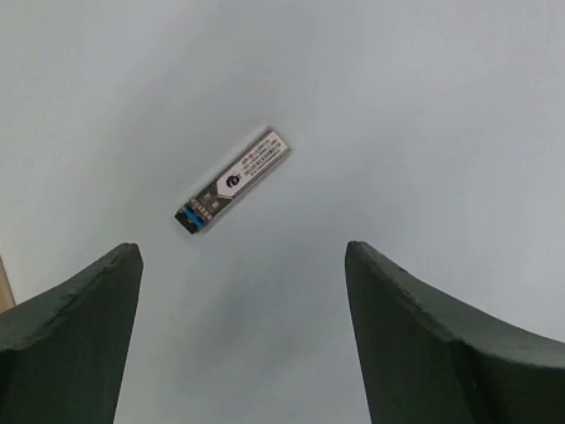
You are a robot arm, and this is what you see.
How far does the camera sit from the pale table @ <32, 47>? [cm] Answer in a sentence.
The distance from the camera to the pale table @ <32, 47> is 20.2cm.
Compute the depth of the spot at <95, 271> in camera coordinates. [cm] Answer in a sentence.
Relative to the camera, the spot at <95, 271> sits at a depth of 11.8cm.
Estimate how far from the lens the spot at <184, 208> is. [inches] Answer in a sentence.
The depth of the spot at <184, 208> is 8.5in.
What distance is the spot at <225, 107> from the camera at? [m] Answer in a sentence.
In camera coordinates, the spot at <225, 107> has a depth of 0.204m.
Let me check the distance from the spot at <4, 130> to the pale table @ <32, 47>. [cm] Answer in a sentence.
Measured in 3D, the distance from the spot at <4, 130> to the pale table @ <32, 47> is 4.1cm.
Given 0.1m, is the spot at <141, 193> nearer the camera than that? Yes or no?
no
